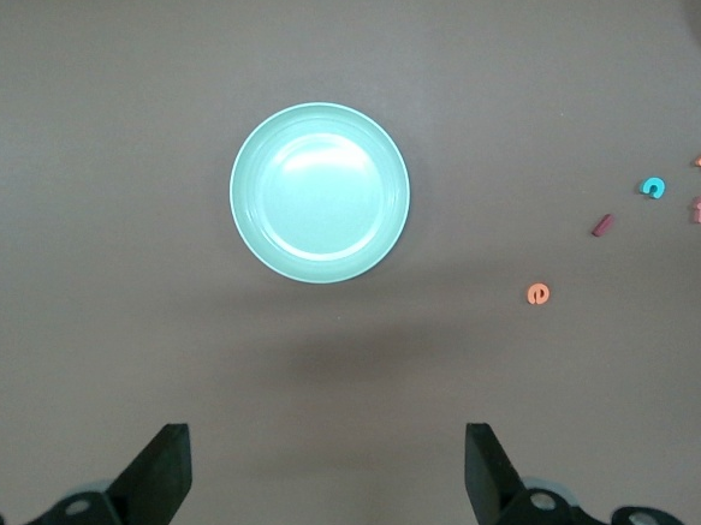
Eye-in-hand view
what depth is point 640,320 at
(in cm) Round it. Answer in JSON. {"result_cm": 56}
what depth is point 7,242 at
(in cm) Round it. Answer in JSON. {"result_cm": 55}
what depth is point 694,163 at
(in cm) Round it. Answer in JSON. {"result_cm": 53}
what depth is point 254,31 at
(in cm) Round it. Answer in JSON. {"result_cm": 51}
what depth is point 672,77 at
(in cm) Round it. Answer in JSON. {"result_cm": 51}
